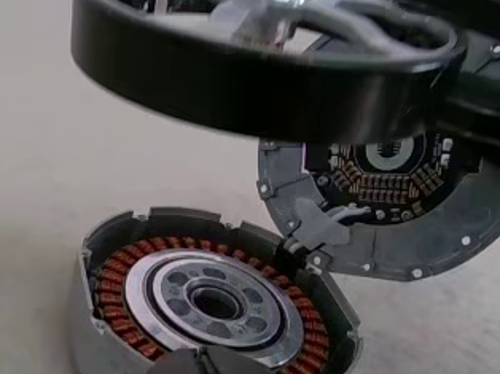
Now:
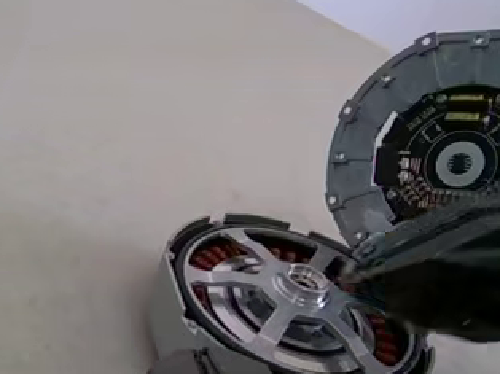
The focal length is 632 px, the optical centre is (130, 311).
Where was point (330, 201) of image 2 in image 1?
[262, 189]
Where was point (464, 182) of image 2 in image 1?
[394, 165]
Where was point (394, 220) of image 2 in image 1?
[325, 207]
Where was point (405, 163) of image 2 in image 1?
[335, 148]
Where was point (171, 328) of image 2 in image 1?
[84, 324]
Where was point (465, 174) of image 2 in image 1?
[395, 157]
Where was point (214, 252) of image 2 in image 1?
[140, 245]
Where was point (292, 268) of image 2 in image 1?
[220, 259]
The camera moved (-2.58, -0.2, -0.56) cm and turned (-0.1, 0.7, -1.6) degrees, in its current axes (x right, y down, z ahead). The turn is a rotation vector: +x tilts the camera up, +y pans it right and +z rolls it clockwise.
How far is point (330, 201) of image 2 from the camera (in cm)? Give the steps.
Match in image 1: (262, 189)
Lens distortion: small
With the camera's turn undone = (262, 189) rotated by (0.1, -0.7, 1.6) degrees = (257, 192)
Disparity in x = 257 - 330 = -73 px
Pixels from centre = 257 - 130 = 127 px
Depth = (focal length × move right - pixels from centre × move ahead) / disparity = (632 × (-2.58) - 127 × (-0.56)) / (-73) = (-1630.56 - (-71.12)) / (-73) = -1559.44 / (-73) = 21.4 cm
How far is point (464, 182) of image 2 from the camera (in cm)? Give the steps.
Match in image 1: (394, 165)
Lens distortion: small
With the camera's turn undone = (394, 165) rotated by (0.1, -0.7, 1.6) degrees = (389, 172)
Disparity in x = 389 - 464 = -75 px
Pixels from centre = 389 - 130 = 259 px
Depth = (focal length × move right - pixels from centre × move ahead) / disparity = (632 × (-2.58) - 259 × (-0.56)) / (-75) = (-1630.56 - (-145.04)) / (-75) = -1485.52 / (-75) = 19.8 cm
